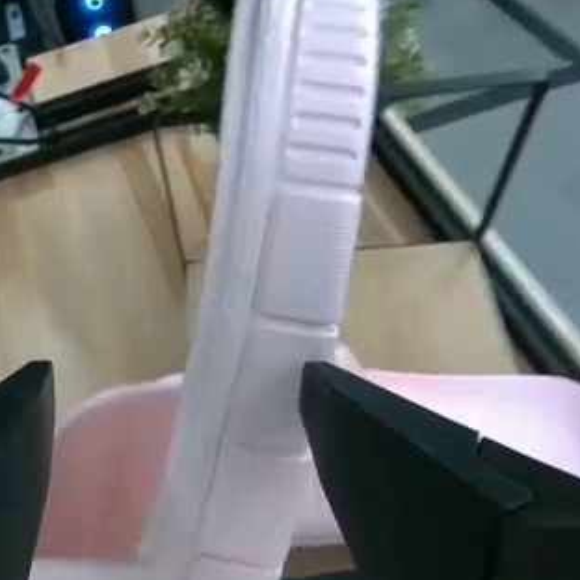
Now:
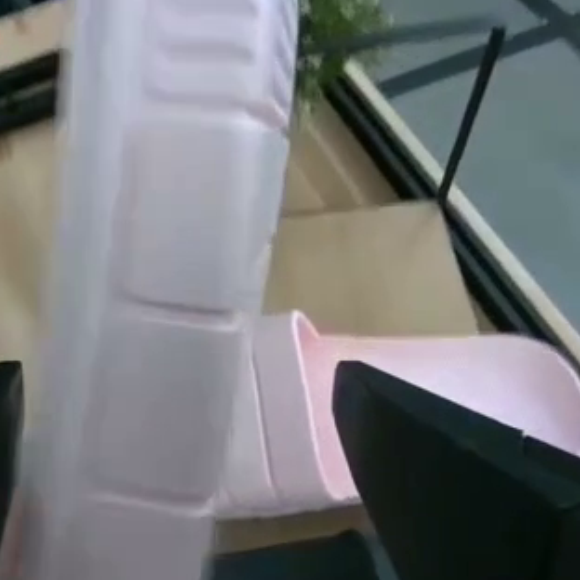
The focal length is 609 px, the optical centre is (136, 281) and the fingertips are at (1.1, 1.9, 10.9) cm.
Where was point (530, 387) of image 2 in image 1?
[574, 429]
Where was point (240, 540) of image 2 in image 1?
[297, 567]
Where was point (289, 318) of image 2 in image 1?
[334, 353]
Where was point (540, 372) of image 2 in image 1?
out of view
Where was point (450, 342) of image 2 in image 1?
[489, 382]
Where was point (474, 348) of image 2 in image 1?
[514, 388]
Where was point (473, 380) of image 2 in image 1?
[515, 420]
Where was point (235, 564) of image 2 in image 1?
out of view
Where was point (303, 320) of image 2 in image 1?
[349, 355]
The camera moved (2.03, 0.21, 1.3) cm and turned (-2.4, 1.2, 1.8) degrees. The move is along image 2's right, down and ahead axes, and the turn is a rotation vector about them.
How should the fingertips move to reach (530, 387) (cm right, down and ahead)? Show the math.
In image 1: (574, 429)
Lens distortion: small, but the parallax is too slight for a reliable depth
Depth ≈ 29.1 cm
Right of the camera ≈ 19.1 cm
Down from the camera ≈ 5.1 cm
Offset = (right, down, depth) − fingertips = (19.1, 5.1, 29.1) − (1.1, 1.9, 10.9) = (18.0, 3.2, 18.2) cm
Would closing now pinch that exact spot? no
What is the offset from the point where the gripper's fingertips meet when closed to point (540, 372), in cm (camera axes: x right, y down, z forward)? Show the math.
In image 1: out of view, so can't triangulate
Depth ≈ 29.4 cm
Right of the camera ≈ 19.7 cm
Down from the camera ≈ 4.5 cm
Offset = (right, down, depth) − fingertips = (19.7, 4.5, 29.4) − (1.1, 1.9, 10.9) = (18.6, 2.6, 18.5) cm
Would closing now pinch that exact spot? no
